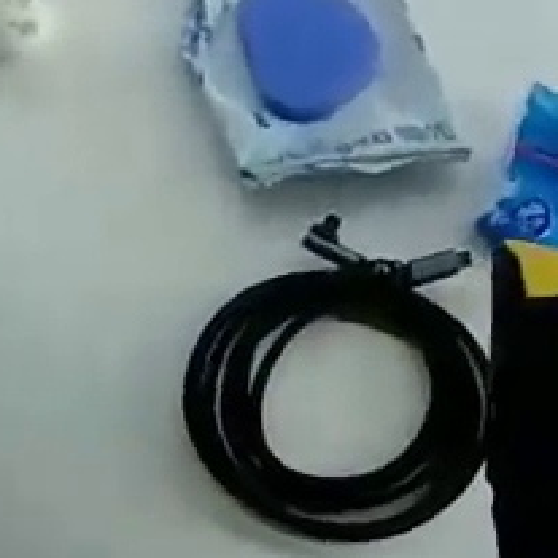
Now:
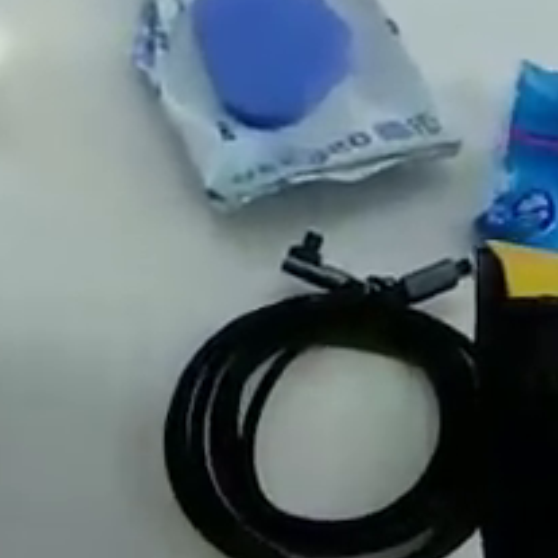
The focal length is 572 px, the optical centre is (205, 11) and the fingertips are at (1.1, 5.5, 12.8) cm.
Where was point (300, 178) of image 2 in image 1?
[326, 164]
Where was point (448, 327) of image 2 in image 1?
[444, 312]
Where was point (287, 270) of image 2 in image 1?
[306, 246]
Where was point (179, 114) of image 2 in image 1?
[219, 101]
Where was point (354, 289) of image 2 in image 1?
[365, 268]
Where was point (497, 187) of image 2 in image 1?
[500, 193]
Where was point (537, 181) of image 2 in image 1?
[537, 192]
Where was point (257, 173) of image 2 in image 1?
[287, 158]
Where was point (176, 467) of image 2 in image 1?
[192, 417]
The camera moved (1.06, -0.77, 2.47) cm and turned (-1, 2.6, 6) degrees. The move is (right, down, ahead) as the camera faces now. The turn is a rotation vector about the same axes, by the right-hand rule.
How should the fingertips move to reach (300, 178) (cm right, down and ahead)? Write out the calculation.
Match in image 1: (326, 164)
Lens distortion: small
With the camera's turn undone = (326, 164) rotated by (1, -2.6, -6) degrees = (313, 140)
Disparity in y = 140 - 178 = -38 px
Pixels from centre = 140 - 11 = 129 px
Depth = (focal length · move down - pixels from centre · move ahead) / disparity = (572 · (-0.77) - 129 · 2.47) / (-38) = (-440.44 - 318.63) / (-38) = -759.07 / (-38) = 20.0 cm
Right of the camera ≈ 3.5 cm
Down from the camera ≈ 6.1 cm
From the fingertips = (right, down, depth) - fingertips = (3.5, 6.1, 20.0) - (1.1, 5.5, 12.8) = (2.4, 0.6, 7.2) cm
If I closed now, would that point be between the fingertips? no
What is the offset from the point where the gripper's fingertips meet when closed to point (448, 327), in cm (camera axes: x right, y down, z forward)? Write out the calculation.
Match in image 1: (444, 312)
Lens distortion: too large to triangulate
Depth by eye ≈ 15.9 cm
Right of the camera ≈ 8.2 cm
Down from the camera ≈ 10.7 cm
From the fingertips = (right, down, depth) - fingertips = (8.2, 10.7, 15.9) - (1.1, 5.5, 12.8) = (7.1, 5.2, 3.1) cm
If I closed now, would that point be between the fingertips? no
